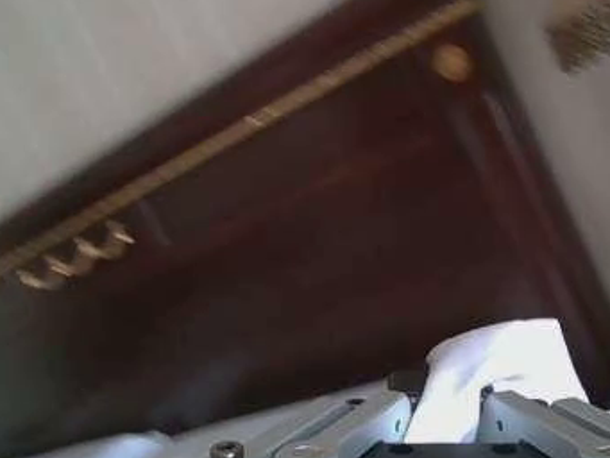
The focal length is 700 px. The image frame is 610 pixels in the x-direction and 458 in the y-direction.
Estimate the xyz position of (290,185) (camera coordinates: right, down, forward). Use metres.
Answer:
(-0.020, -0.070, 1.129)

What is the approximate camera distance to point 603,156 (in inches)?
38.42

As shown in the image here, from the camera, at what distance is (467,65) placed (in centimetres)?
93.6

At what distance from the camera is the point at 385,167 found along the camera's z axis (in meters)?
1.034

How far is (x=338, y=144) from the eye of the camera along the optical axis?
41.96 inches

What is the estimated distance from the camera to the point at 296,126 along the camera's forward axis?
3.597 feet

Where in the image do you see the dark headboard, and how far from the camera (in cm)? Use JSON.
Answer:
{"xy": [287, 199], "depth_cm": 114.0}

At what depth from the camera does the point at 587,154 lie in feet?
3.236

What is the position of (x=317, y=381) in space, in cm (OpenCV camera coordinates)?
(2.4, 26.4, 122.2)

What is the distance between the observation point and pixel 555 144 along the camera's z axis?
1.001 metres

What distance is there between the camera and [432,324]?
3.531ft
